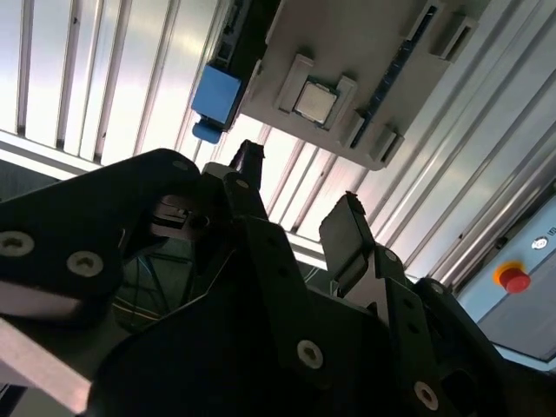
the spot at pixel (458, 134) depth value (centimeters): 36.7
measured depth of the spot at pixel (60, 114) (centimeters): 35.7
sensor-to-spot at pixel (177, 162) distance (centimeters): 10.5
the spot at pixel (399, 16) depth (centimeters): 30.3
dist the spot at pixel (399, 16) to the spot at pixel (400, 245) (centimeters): 26.2
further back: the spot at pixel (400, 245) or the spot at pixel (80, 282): spot at pixel (400, 245)
